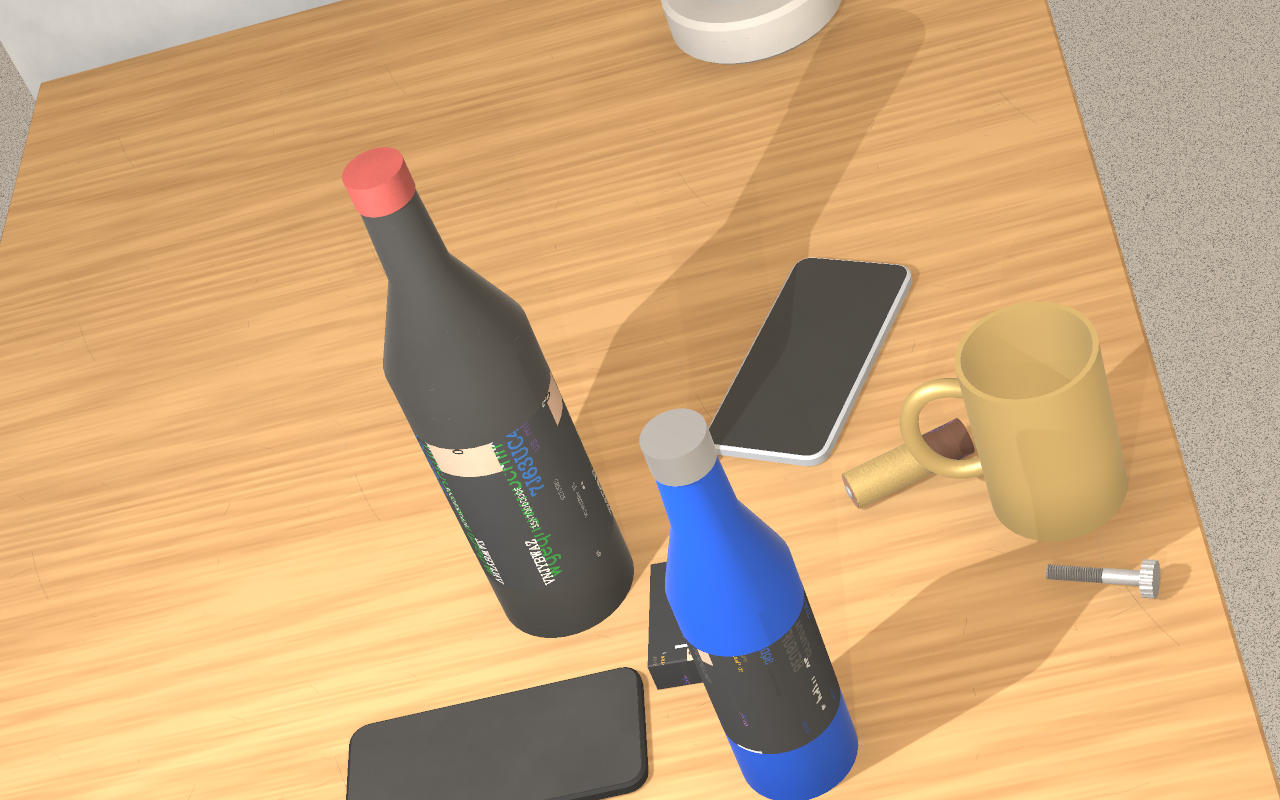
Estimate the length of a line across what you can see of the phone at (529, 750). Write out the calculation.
Actual size: about 16.1 cm
Edges: (346, 792), (645, 725)
Size in pixels = sqrt((645 - 346)^2 + (792 - 725)^2) = 306 px
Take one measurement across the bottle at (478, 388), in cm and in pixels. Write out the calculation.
Actual size: about 7.4 cm
Edges: (410, 423), (543, 357)
Size in pixels = sqrt((543 - 410)^2 + (423 - 357)^2) = 148 px
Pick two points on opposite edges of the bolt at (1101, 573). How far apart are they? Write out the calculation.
Actual size: about 5.8 cm
Edges: (1046, 567), (1159, 580)
Size in pixels = sqrt((1159 - 1046)^2 + (580 - 567)^2) = 114 px
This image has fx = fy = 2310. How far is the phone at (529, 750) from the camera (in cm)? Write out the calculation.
Depth = focal length * actual size / size in pixels = 2310 * 16.1 / 306 = 121.5 cm
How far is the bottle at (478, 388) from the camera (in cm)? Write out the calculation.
Depth = focal length * actual size / size in pixels = 2310 * 7.4 / 148 = 115.5 cm
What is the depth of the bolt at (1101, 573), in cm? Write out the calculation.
Depth = focal length * actual size / size in pixels = 2310 * 5.8 / 114 = 117.5 cm
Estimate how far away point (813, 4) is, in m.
1.55
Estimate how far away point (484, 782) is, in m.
1.18
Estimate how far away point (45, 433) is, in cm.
149.7
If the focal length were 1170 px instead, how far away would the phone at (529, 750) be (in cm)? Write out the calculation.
Depth = focal length * actual size / size in pixels = 1170 * 16.1 / 306 = 61.6 cm
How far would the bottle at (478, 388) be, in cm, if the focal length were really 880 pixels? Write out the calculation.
Depth = focal length * actual size / size in pixels = 880 * 7.4 / 148 = 44.0 cm
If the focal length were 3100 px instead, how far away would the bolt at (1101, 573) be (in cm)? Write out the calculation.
Depth = focal length * actual size / size in pixels = 3100 * 5.8 / 114 = 157.7 cm
